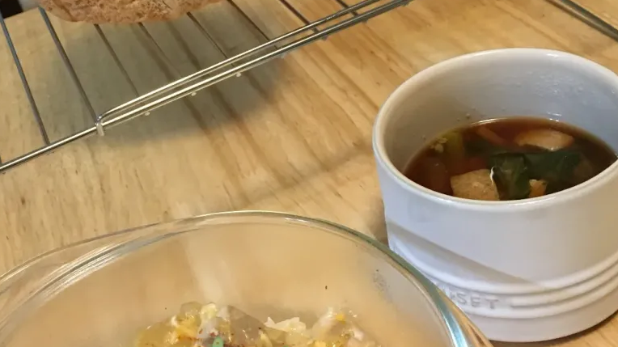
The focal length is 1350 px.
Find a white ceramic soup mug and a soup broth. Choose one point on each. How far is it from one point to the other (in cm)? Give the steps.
White ceramic soup mug: at (521, 236), depth ≈ 40.4 cm
Soup broth: at (510, 158), depth ≈ 45.3 cm
Offset across the image ≈ 2.3 cm
Depth offset = 45.3 - 40.4 = 4.9 cm
Distance = sqrt(offset across the image^2 + depth offset^2) = sqrt(2.3^2 + 4.9^2) = 5.4 cm
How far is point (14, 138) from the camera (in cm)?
61.0
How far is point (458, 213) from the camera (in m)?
0.41
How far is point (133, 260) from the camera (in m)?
0.45
